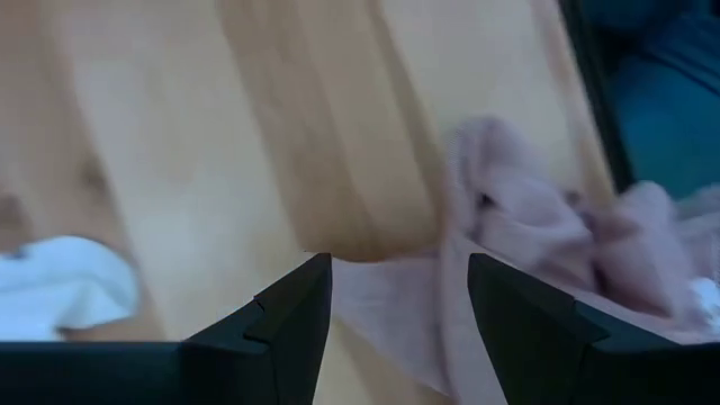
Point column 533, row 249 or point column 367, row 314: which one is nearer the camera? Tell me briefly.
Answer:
Point column 533, row 249 sits closer.
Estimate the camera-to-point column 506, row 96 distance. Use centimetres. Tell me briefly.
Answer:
It's roughly 25.9 centimetres from the lens.
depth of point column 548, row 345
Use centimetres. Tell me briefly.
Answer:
Depth: 6.3 centimetres.
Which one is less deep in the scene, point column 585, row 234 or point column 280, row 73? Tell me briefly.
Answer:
The closer one is point column 585, row 234.
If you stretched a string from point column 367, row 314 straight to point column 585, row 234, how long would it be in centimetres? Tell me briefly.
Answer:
About 12.2 centimetres, straight-line.
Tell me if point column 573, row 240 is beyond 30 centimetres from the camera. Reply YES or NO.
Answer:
NO
